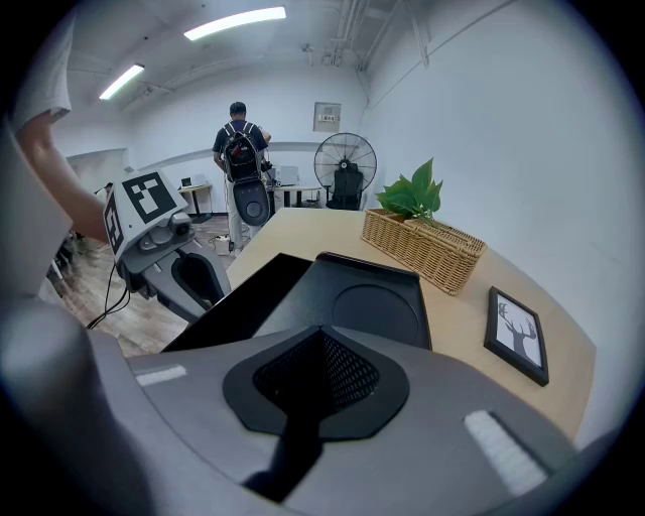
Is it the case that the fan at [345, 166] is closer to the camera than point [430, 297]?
No
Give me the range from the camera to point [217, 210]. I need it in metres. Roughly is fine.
3.3 meters
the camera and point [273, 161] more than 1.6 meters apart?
Yes
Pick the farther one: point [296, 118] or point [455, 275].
Point [296, 118]
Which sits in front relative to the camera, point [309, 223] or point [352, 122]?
Point [309, 223]
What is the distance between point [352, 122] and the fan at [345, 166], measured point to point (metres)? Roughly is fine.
1.4 meters
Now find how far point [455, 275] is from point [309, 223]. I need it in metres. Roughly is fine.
0.5 meters
